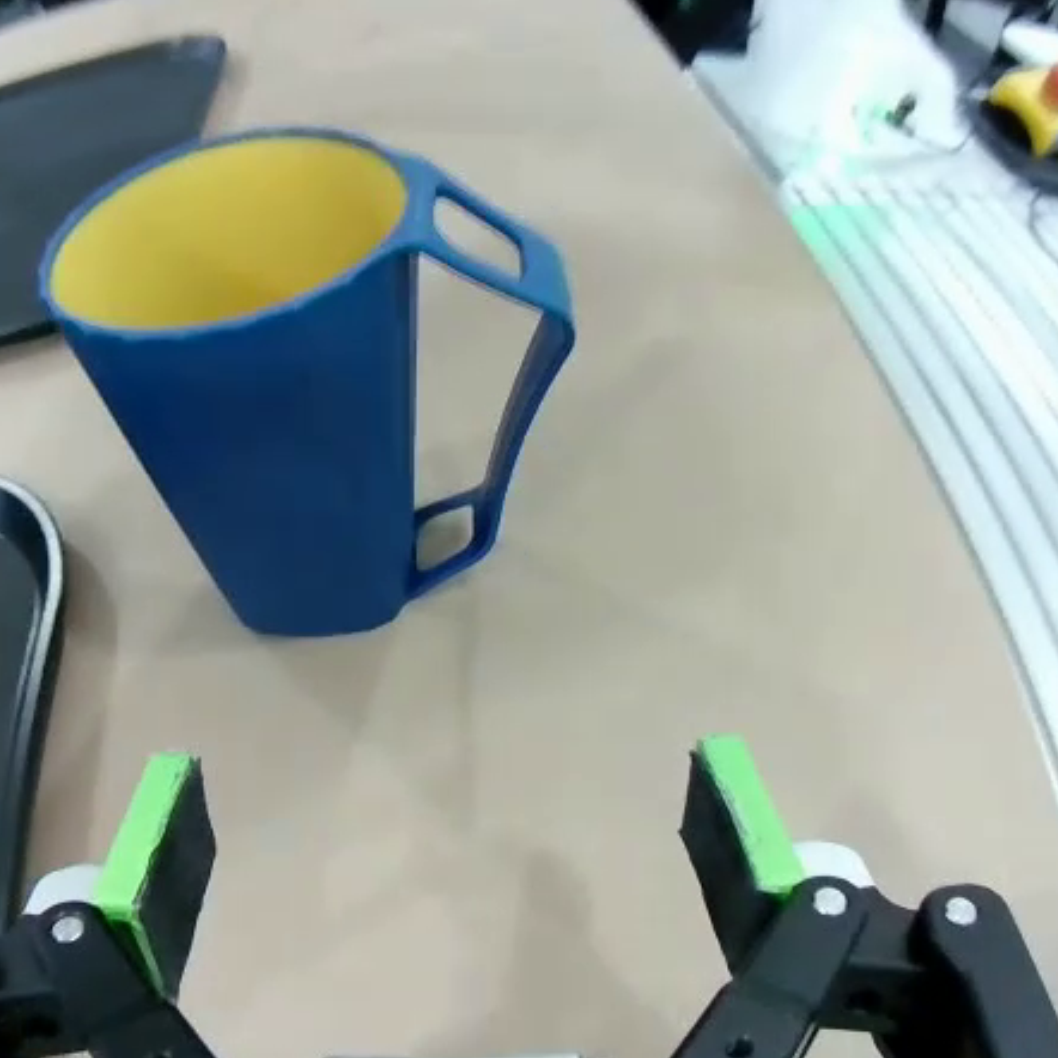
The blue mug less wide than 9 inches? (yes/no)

Yes

